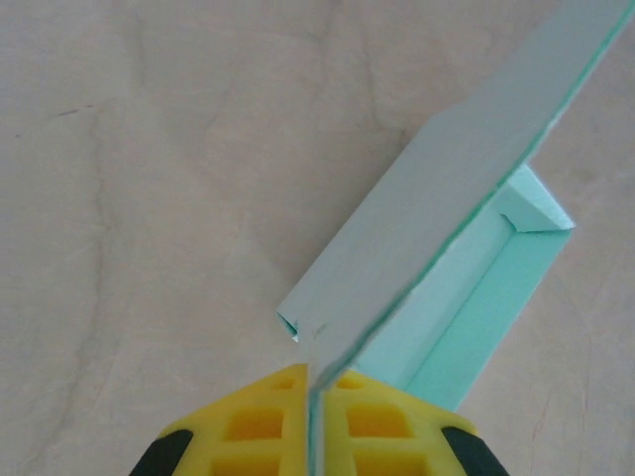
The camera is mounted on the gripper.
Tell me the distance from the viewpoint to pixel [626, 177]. Its depth is about 29.4 centimetres.
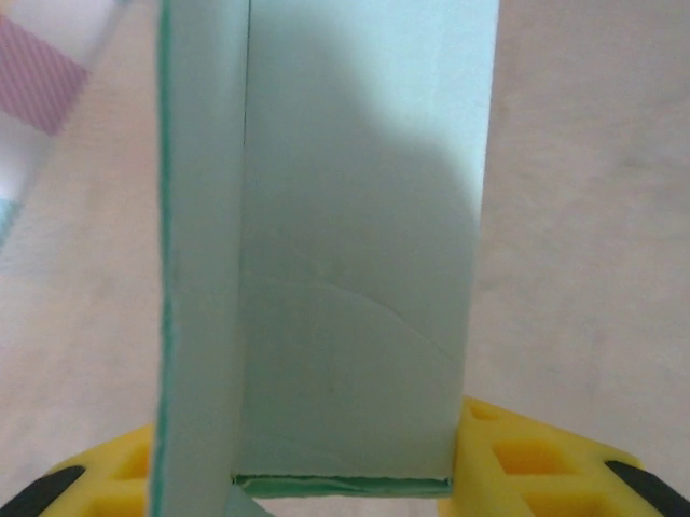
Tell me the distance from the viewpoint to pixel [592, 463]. Its depth is about 6.2 centimetres.
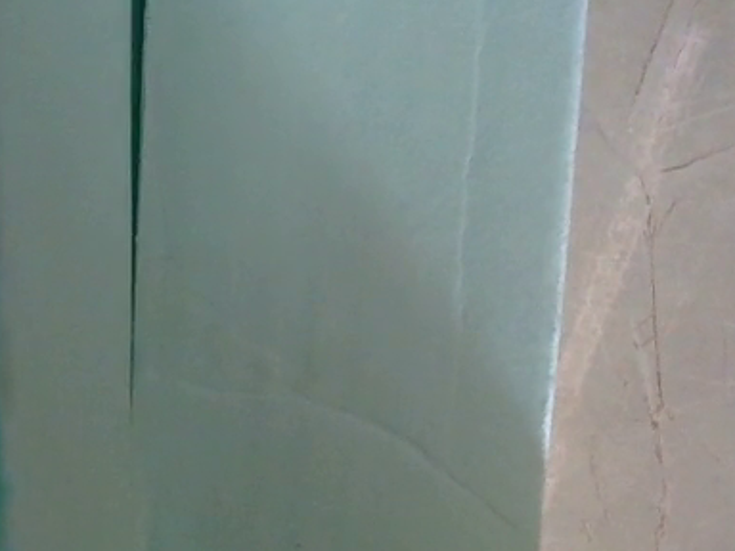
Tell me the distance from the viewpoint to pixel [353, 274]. Its depth is about 6.8 centimetres.
